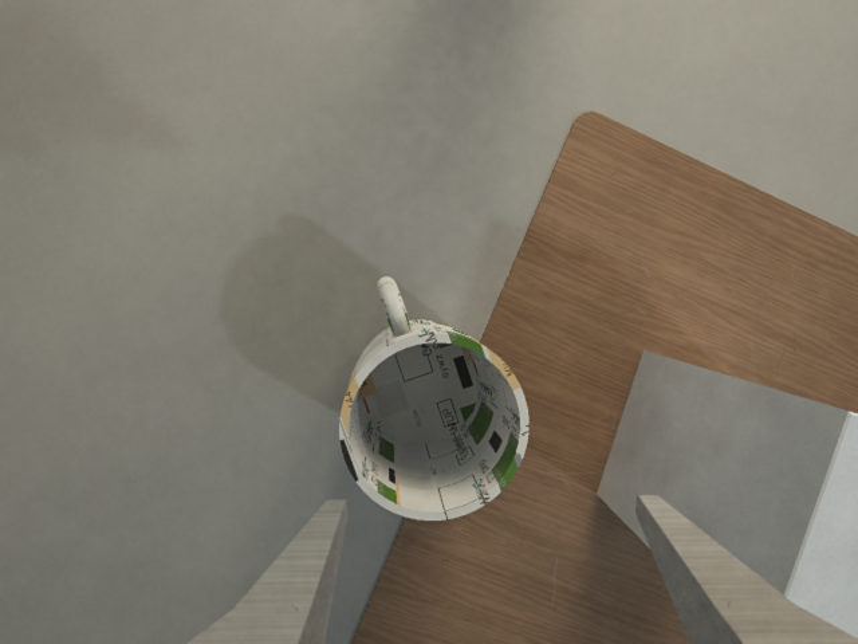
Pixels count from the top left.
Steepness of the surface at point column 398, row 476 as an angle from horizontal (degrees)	89
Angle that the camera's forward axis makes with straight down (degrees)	7
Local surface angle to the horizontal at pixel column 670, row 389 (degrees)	90
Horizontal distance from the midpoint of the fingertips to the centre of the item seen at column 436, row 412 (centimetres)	1.6
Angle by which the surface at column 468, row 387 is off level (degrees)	0
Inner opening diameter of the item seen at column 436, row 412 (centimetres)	7.6
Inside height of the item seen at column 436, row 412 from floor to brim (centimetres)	9.6
